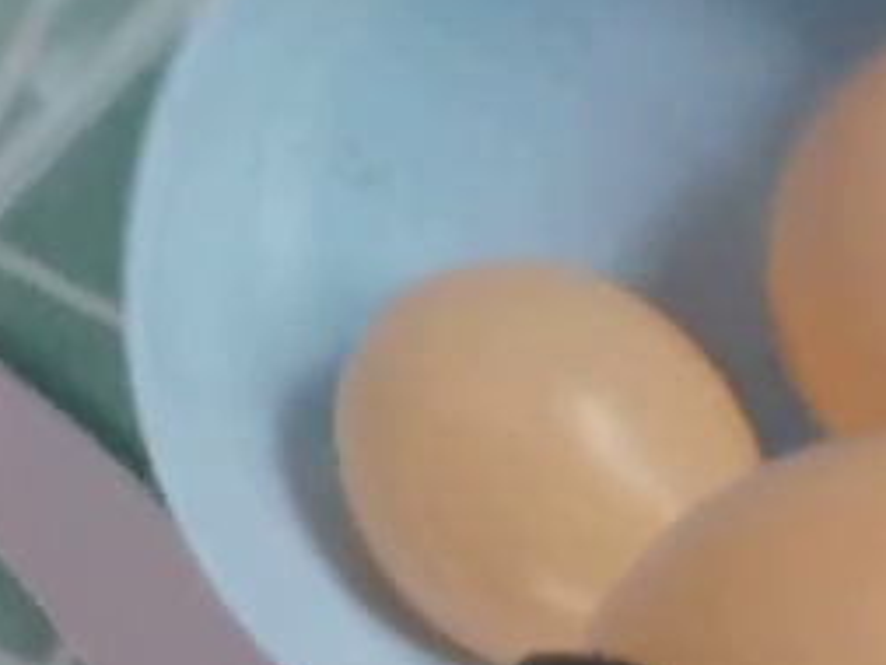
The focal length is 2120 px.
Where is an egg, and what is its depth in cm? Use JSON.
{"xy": [530, 421], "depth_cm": 23.2}
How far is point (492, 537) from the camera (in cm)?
23.5
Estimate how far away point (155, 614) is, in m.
0.28
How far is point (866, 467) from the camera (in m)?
0.13
